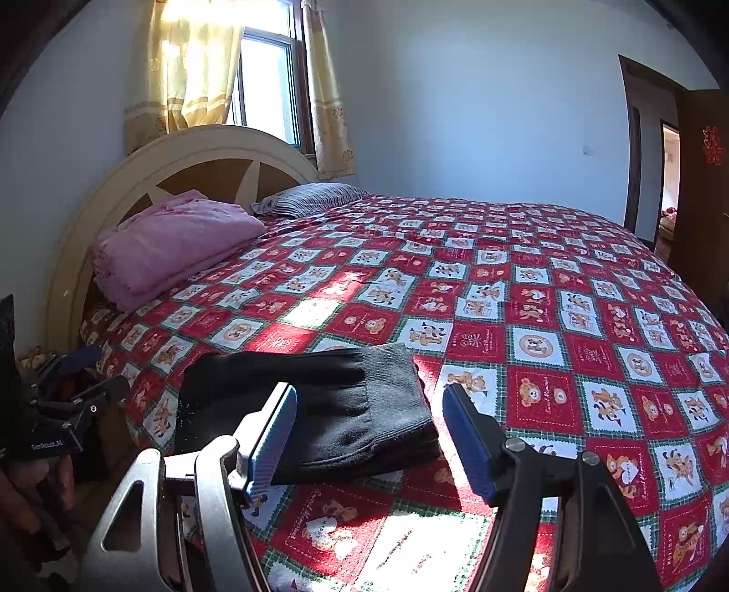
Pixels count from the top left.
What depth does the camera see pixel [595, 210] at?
64.4 in

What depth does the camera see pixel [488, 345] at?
14.3 in

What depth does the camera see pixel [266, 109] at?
55.5 in

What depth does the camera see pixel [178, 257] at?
25.0 in

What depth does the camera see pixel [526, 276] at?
20.6 in

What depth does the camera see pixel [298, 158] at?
60.3 in

